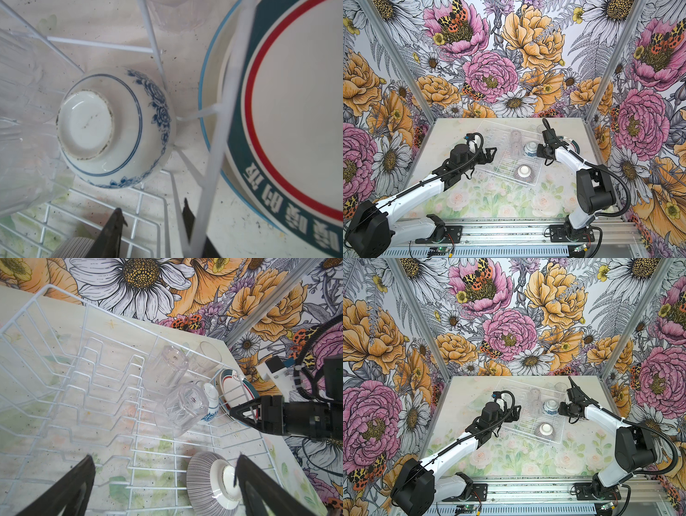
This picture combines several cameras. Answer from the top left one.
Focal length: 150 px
Measured across, the upturned blue-and-white bowl seen at (116, 129) comes to 4 inches.
From the teal-and-red-rimmed plate seen at (317, 101) to the upturned blue-and-white bowl seen at (116, 129) it is 6 inches.
